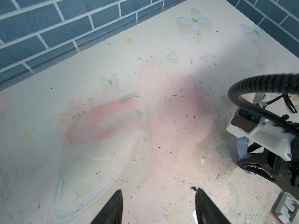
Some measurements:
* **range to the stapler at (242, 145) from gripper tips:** 8.6 inches
